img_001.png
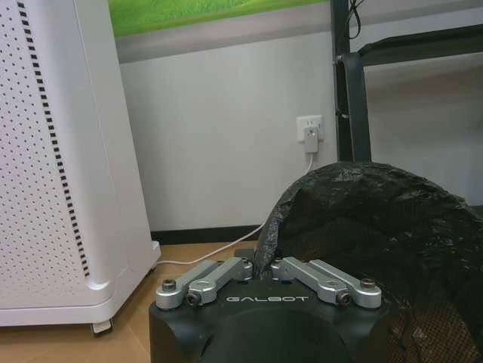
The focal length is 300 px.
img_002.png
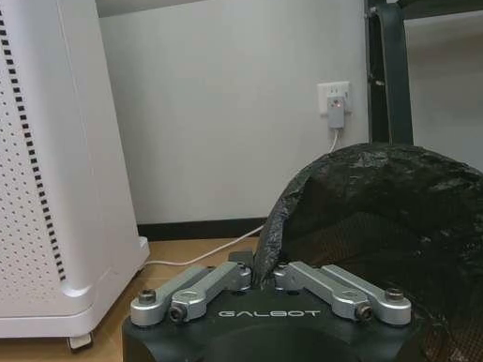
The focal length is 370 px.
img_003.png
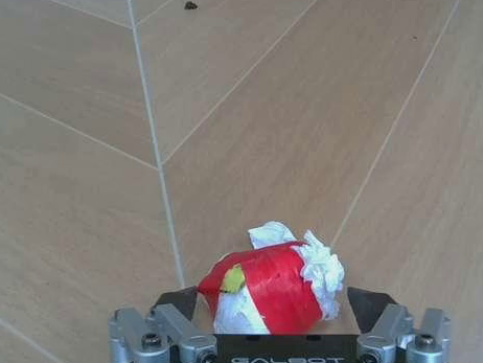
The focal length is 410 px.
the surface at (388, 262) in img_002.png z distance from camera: 26.8 centimeters
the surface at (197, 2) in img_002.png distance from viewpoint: 96.7 centimeters
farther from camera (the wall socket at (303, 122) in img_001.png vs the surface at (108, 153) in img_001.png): The wall socket at (303, 122) in img_001.png
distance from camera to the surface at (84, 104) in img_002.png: 69.2 centimeters
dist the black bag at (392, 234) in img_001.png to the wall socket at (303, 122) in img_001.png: 77.3 centimeters
